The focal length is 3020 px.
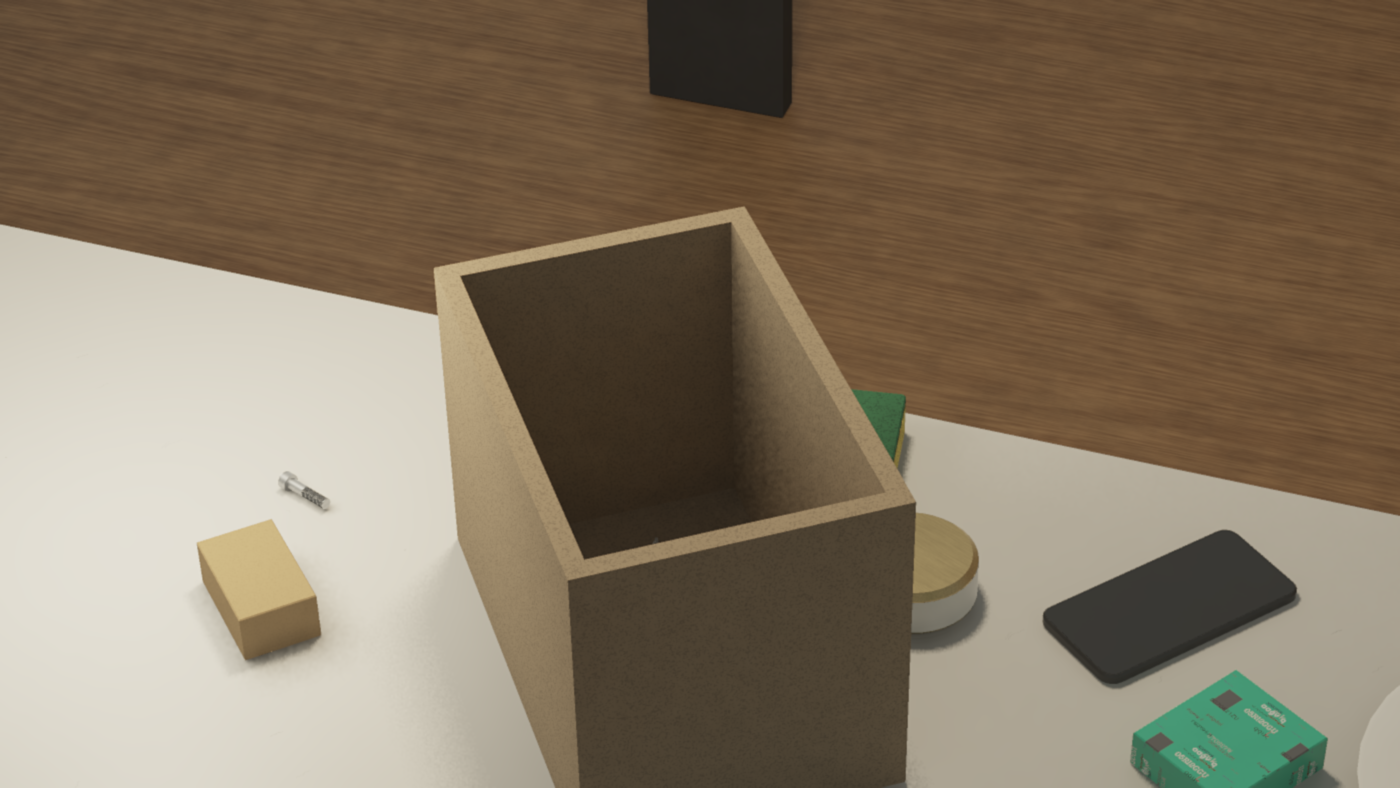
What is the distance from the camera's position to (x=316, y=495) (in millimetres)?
2003

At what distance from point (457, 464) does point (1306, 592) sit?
547 millimetres

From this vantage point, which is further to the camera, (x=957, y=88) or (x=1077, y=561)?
(x=957, y=88)

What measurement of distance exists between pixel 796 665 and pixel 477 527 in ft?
0.886

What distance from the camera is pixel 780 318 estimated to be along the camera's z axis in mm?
1812

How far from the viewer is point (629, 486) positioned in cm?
198.3

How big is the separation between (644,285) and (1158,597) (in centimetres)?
38.1

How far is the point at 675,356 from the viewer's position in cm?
192.9

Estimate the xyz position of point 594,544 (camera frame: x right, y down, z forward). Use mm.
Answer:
(-69, 98, 1970)

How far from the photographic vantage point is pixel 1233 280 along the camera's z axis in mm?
3588

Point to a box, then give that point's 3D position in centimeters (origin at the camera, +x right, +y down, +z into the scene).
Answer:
[1229, 741], at (31.4, 20.6, 178.8)

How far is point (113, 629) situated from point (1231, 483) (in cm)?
73.9

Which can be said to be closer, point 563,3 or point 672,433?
point 672,433

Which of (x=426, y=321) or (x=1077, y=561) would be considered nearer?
(x=1077, y=561)

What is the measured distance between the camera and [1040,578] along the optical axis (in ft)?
6.372

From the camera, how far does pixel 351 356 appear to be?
213.6 cm

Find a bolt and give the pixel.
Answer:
(302, 489)

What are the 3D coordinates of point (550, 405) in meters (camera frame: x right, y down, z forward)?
(-0.095, 0.007, 1.921)

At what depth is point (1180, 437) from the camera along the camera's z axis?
3.361 m
